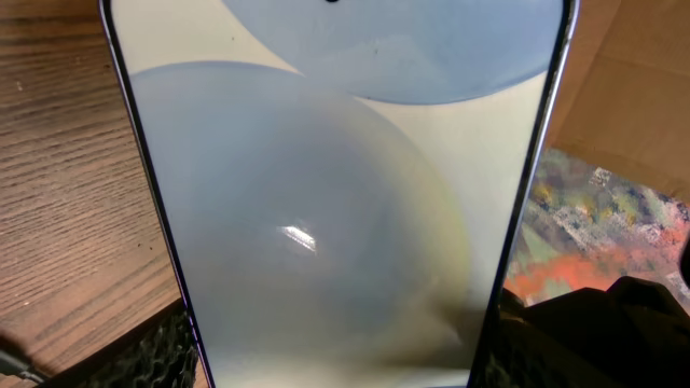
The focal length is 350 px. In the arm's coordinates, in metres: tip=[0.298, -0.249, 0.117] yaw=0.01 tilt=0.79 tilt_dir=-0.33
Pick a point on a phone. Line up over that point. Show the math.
Phone: at (341, 118)
Spot straight below the gripper: (342, 318)
Gap right in the picture ~ 0.004 m
Gap up in the picture ~ 0.057 m
Picture right, in the arm's axes = (cos(yaw), sin(yaw)) = (cos(0.01), sin(0.01)) = (1.000, 0.010)
Picture up, in the arm's axes = (-sin(yaw), cos(yaw)) = (-0.010, 1.000)
Move = gap right * picture right + gap up * picture up = 0.004 * (1.000, 0.010) + 0.057 * (-0.010, 1.000) = (0.003, 0.057) m
Goal = tip + move = (0.298, -0.249) + (0.003, 0.057) = (0.301, -0.192) m
Length of the move = sqrt(0.003**2 + 0.057**2) = 0.057 m
Lined up already (within 0.02 m)? 0.057 >= 0.02, so no
